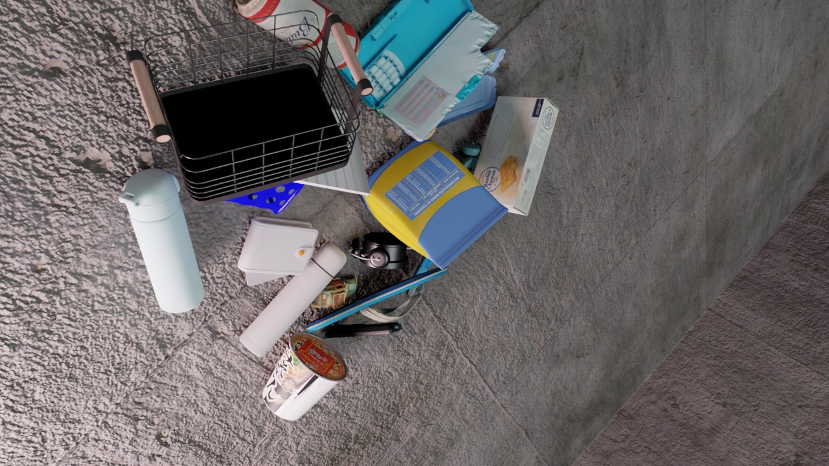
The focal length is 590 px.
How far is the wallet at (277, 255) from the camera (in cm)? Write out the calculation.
Edge pixels: (241, 251), (314, 251)
Actual size across the line of sight ≈ 11.8 cm
Size in pixels = 314 - 241 = 73 px
Depth = focal length × actual size / size in pixels = 590 × 11.8 / 73 = 95.4 cm
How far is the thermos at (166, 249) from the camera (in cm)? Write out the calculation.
Edge pixels: (141, 170), (193, 308)
Actual size across the line of sight ≈ 20.1 cm
Size in pixels = √((193 - 141)² + (308 - 170)²) = 147 px
Depth = focal length × actual size / size in pixels = 590 × 20.1 / 147 = 80.7 cm
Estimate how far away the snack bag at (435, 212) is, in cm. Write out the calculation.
Edge pixels: (387, 161), (469, 245)
Actual size across the line of sight ≈ 19.9 cm
Size in pixels = √((469 - 387)² + (245 - 161)²) = 117 px
Depth = focal length × actual size / size in pixels = 590 × 19.9 / 117 = 100.4 cm
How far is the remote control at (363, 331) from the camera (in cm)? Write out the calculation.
Edge pixels: (325, 331), (402, 328)
Actual size across the line of sight ≈ 14.3 cm
Size in pixels = √((402 - 325)² + (331 - 328)²) = 77 px
Depth = focal length × actual size / size in pixels = 590 × 14.3 / 77 = 109.6 cm
